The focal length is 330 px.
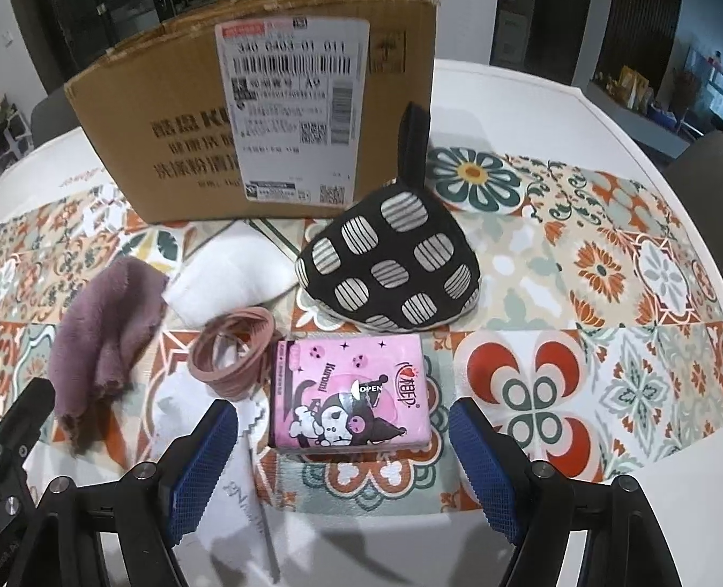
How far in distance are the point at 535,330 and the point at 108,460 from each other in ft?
0.900

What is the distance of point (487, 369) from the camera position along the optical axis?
17.0cm

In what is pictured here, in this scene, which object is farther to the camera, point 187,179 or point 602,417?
point 187,179

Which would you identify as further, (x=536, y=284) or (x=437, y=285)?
(x=536, y=284)

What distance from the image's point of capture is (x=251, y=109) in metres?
0.153

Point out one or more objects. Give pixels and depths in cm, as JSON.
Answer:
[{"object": "white folded cloth", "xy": [230, 281], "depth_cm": 17.9}, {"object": "thin white sheet", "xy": [241, 474], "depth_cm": 13.8}, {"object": "pink tissue pack", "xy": [351, 391], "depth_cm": 13.7}, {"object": "open cardboard box", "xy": [252, 105], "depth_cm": 15.0}, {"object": "black spotted mitt", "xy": [391, 265], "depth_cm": 15.3}]

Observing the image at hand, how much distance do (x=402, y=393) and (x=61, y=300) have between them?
0.958ft

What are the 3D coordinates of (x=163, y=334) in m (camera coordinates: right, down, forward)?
(-0.127, 0.025, 0.184)

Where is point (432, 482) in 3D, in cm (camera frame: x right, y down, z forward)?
(3.6, 9.1, 13.9)

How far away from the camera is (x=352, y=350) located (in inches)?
5.82

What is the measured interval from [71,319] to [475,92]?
0.490 m

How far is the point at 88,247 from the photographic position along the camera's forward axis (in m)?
0.234

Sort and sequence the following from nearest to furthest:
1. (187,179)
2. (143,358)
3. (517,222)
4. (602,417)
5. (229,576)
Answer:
(229,576), (602,417), (143,358), (187,179), (517,222)

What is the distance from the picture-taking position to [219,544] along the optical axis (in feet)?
0.386

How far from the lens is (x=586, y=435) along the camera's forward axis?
0.474ft

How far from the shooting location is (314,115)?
157mm

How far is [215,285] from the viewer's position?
6.82 inches

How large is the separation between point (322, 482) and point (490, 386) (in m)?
0.100
